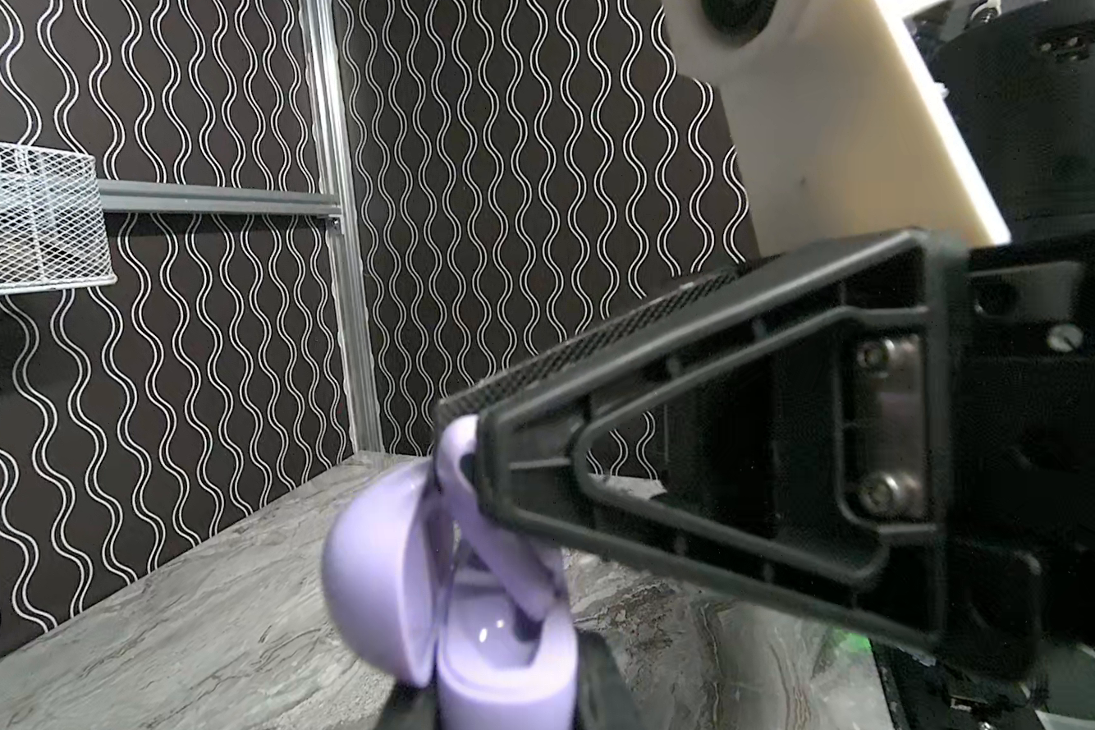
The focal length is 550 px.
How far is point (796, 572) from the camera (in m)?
0.092
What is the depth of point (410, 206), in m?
0.900
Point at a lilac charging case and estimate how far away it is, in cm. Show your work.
Pixel: (454, 608)
Endpoints: (401, 679), (563, 578)
Size in pixels = sqrt((563 - 401)^2 + (679 - 578)^2) = 191 px
Real size ≈ 2.6 cm
Depth = focal length * real size / size in pixels = 550 * 2.6 / 191 = 7.5 cm
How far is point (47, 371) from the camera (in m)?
0.578
